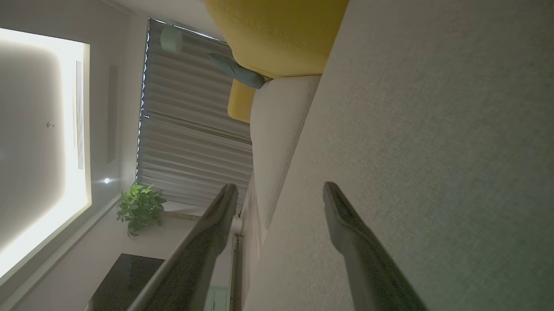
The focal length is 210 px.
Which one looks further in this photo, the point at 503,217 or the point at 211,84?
the point at 211,84

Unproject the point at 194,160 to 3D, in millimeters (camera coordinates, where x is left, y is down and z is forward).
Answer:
(1558, -239, 4011)

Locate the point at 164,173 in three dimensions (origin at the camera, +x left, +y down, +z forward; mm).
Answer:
(2163, 23, 4064)

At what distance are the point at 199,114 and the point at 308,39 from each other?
11.720 ft

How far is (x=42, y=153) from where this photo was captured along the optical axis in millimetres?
2264

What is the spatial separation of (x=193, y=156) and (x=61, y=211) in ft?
6.54

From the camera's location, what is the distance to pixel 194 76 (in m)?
3.45

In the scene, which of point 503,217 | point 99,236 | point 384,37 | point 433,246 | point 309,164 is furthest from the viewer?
point 99,236

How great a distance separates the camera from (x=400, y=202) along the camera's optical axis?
0.516ft

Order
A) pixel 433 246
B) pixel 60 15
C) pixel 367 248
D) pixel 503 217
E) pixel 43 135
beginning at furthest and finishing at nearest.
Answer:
pixel 43 135
pixel 60 15
pixel 433 246
pixel 503 217
pixel 367 248

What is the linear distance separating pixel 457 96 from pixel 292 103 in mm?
588

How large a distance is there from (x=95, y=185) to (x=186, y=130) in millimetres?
1695

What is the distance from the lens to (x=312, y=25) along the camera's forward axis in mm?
474

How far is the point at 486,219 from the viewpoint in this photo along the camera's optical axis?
10.8cm

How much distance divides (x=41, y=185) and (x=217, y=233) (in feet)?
11.59

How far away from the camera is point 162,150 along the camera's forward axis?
3.87 meters

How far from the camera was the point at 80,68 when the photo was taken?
241.3cm

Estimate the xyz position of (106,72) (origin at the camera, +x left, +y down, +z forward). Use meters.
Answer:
(2.392, -1.411, 2.903)

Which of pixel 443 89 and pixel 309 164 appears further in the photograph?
pixel 309 164

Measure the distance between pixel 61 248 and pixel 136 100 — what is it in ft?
7.82

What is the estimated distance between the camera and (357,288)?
69mm

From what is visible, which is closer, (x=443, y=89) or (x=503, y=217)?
(x=503, y=217)

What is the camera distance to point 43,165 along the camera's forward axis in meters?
2.32
